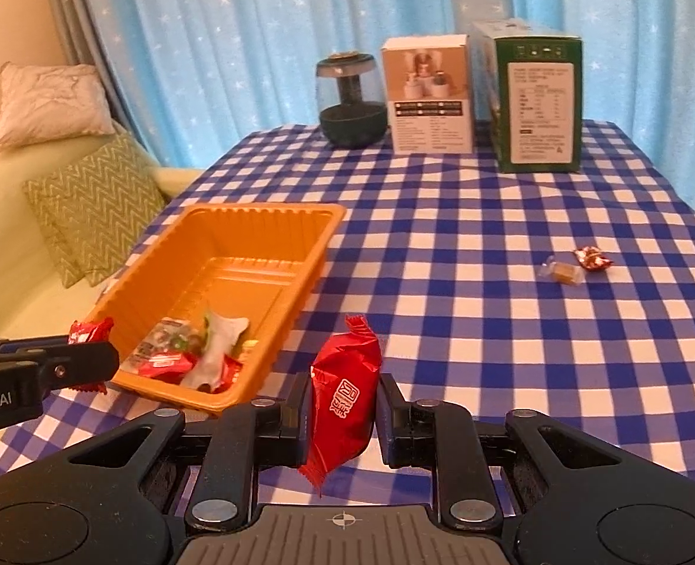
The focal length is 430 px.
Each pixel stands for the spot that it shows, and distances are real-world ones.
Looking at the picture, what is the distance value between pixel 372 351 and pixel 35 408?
0.118m

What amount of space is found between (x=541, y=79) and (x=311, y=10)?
65.5cm

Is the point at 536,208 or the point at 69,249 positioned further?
the point at 69,249

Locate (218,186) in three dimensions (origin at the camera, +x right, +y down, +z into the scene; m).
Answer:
(-0.223, -0.165, 0.726)

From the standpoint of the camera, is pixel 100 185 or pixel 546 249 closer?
pixel 546 249

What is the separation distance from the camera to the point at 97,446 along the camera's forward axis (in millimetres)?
71

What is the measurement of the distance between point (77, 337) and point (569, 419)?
332 mm

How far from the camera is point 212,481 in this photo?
65 millimetres

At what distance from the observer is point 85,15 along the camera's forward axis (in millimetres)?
1158

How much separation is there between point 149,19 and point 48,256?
0.843 metres

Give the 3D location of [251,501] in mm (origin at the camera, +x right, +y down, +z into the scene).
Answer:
(-15, 35, 62)

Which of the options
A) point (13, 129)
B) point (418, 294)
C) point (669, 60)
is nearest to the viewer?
point (418, 294)

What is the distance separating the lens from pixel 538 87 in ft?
1.706

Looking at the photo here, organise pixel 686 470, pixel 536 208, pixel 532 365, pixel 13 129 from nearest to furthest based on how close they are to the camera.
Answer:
pixel 686 470, pixel 532 365, pixel 536 208, pixel 13 129

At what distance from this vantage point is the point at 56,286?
3.973ft

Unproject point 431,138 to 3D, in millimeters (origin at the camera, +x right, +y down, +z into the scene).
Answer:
(137, -236, 687)

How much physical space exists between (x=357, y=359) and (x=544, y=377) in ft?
0.861

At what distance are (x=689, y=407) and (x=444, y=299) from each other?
10.24 inches

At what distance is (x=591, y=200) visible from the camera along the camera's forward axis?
20.12 inches

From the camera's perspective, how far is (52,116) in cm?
113.2

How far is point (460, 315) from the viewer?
1.342 feet

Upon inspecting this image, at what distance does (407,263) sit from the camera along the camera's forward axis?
1.591 feet
